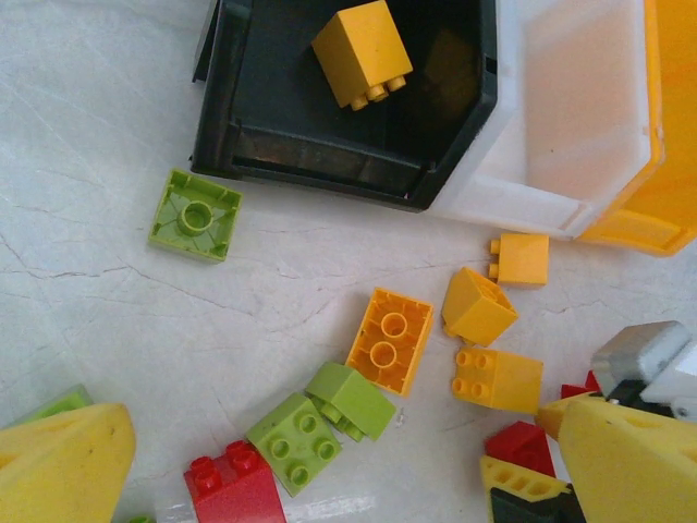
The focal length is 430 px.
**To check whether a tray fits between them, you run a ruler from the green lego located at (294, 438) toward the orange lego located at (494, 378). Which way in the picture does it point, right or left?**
right

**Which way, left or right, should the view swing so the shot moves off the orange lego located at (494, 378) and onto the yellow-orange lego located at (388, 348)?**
left

